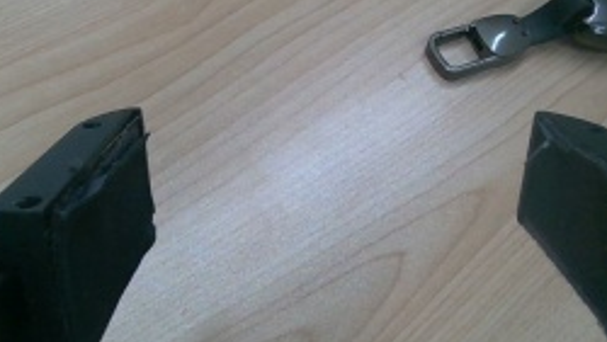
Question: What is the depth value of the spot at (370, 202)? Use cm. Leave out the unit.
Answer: 18.1

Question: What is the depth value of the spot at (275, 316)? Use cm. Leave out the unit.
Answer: 16.1

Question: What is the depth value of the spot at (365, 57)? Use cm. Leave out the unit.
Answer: 20.9

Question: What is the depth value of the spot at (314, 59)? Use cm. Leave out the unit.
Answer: 20.6

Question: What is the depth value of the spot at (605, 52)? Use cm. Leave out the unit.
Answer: 22.4

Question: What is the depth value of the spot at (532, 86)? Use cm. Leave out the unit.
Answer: 21.2

